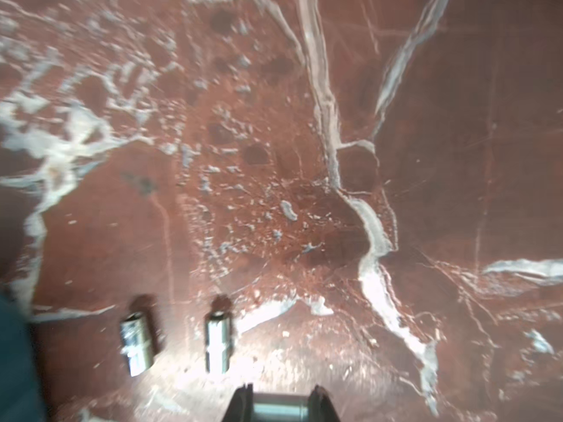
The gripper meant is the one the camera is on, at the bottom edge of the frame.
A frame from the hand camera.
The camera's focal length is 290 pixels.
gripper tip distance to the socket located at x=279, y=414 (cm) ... 0.4
